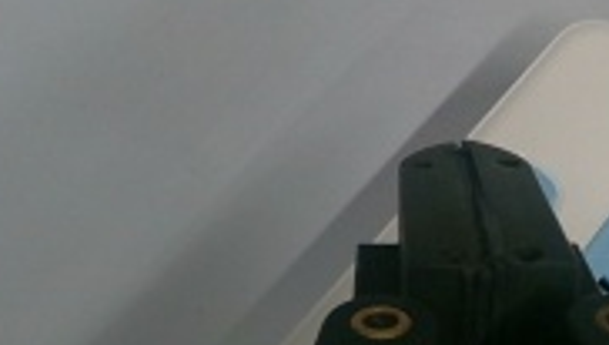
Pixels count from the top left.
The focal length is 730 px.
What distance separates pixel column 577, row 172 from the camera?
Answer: The camera is separated from pixel column 577, row 172 by 13.7 centimeters.
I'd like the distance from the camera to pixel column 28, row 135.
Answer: The distance between the lens and pixel column 28, row 135 is 17.2 centimeters.
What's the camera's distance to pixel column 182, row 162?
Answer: In this image, the depth of pixel column 182, row 162 is roughly 16.9 centimeters.
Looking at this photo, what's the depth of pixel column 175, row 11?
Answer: Seen from the camera, pixel column 175, row 11 lies at a depth of 18.2 centimeters.
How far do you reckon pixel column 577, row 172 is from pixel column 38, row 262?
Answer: The straight-line distance between pixel column 577, row 172 and pixel column 38, row 262 is 11.4 centimeters.
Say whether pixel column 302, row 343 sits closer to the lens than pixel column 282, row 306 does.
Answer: Yes
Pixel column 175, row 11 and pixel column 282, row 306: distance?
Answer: In the real scene, pixel column 175, row 11 and pixel column 282, row 306 are separated by 7.7 centimeters, point to point.
